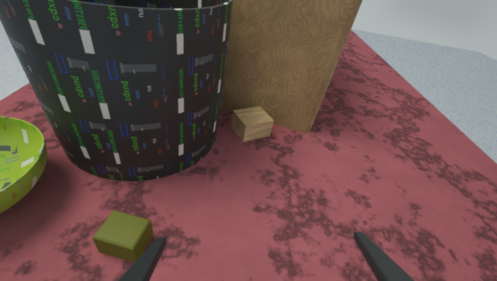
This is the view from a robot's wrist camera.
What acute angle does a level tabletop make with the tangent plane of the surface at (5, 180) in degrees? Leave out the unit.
0
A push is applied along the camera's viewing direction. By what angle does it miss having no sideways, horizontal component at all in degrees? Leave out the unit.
51
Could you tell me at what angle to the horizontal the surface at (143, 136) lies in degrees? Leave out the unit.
88
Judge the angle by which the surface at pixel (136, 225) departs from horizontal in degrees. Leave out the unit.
0
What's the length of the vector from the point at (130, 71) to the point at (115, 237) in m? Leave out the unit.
0.146
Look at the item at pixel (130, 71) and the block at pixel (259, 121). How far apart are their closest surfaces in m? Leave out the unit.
0.025
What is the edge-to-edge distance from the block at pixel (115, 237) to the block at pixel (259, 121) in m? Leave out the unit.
0.189
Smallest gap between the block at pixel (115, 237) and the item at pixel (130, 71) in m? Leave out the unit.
0.058
